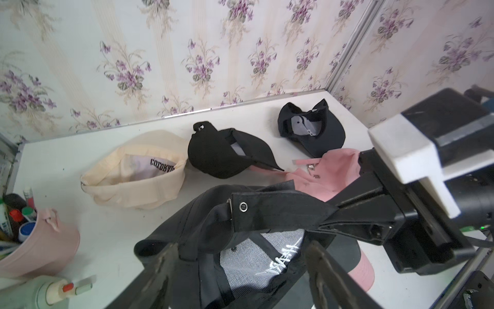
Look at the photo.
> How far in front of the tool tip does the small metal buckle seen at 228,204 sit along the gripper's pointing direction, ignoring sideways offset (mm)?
54mm
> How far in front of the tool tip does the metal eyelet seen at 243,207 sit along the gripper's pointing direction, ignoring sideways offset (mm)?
52mm
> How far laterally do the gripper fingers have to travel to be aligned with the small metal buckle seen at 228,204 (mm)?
left by 13mm
